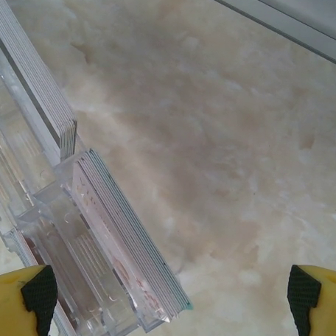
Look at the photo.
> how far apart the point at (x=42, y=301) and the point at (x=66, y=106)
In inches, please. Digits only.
4
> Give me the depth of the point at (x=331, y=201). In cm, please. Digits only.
25
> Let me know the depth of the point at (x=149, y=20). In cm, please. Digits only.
28
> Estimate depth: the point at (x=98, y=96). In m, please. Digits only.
0.27
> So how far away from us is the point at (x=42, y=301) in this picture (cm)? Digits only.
9
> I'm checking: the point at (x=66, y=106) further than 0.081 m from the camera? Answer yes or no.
Yes
